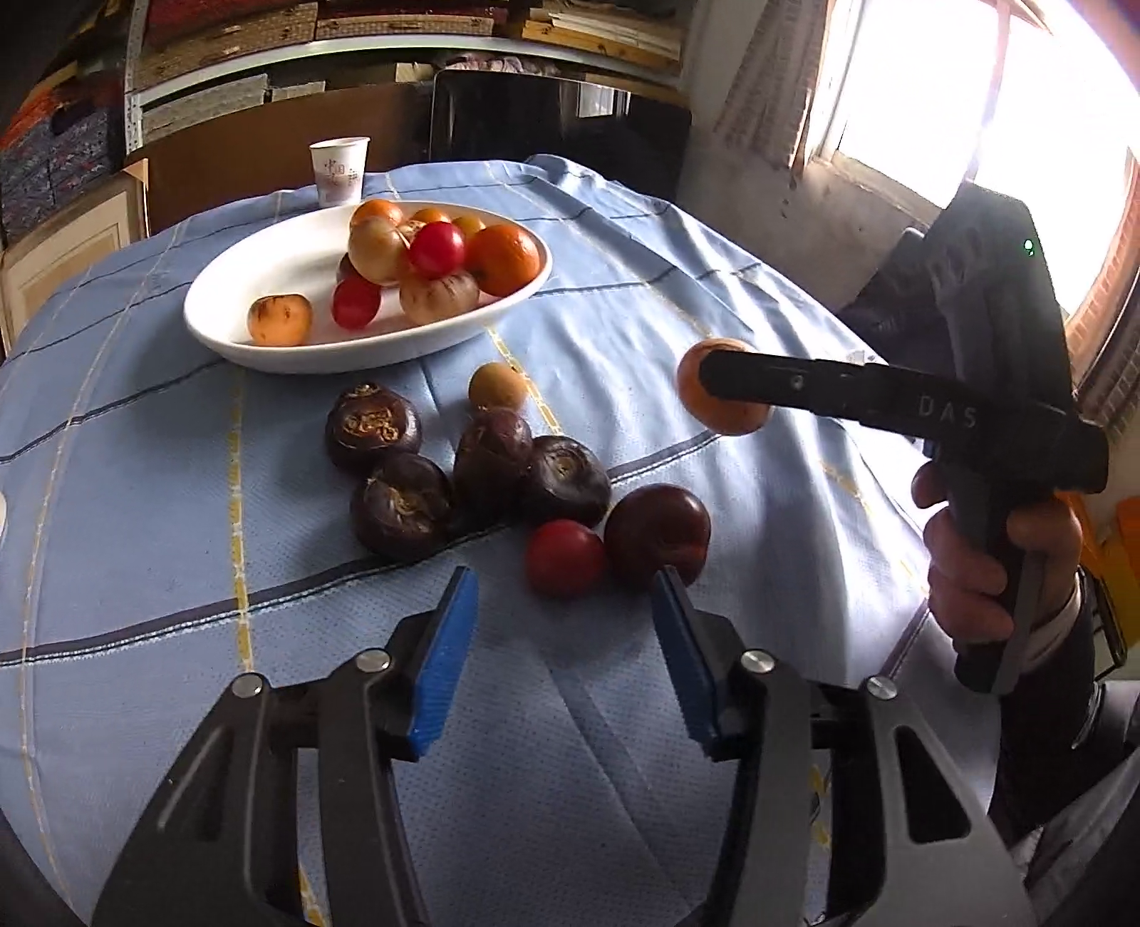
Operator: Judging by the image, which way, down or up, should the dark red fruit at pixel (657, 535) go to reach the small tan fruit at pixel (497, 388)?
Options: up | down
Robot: up
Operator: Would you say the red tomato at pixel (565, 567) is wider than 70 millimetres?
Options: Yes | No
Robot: No
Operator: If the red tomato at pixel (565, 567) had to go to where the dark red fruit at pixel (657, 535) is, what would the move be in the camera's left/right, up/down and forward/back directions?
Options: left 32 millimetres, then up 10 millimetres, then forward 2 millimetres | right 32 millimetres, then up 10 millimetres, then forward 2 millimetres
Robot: right 32 millimetres, then up 10 millimetres, then forward 2 millimetres
